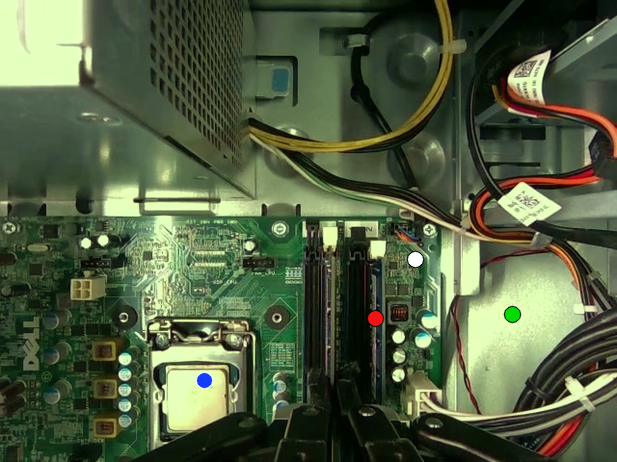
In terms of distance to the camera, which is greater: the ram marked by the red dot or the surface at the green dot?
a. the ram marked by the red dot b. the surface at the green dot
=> b
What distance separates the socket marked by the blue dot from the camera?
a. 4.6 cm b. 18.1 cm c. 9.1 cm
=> b
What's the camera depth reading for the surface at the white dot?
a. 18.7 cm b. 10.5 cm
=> a
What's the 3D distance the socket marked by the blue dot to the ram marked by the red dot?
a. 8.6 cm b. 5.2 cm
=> a
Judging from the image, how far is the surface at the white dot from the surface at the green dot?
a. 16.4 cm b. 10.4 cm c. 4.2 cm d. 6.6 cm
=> d
